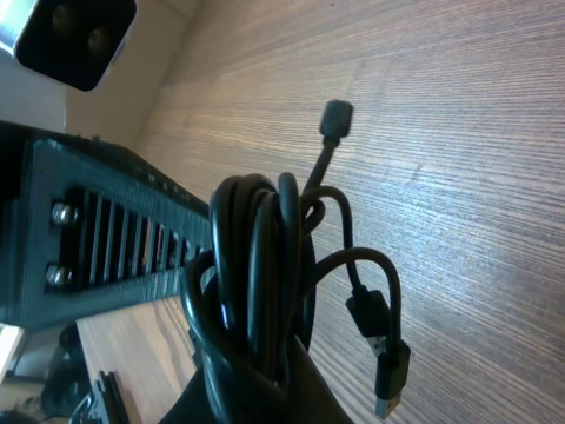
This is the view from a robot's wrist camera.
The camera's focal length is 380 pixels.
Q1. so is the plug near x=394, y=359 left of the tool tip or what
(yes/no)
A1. no

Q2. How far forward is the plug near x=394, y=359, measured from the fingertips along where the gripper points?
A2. 3.3 centimetres

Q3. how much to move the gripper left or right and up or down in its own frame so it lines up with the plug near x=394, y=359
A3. 4.9 centimetres to the right, then 3.7 centimetres down

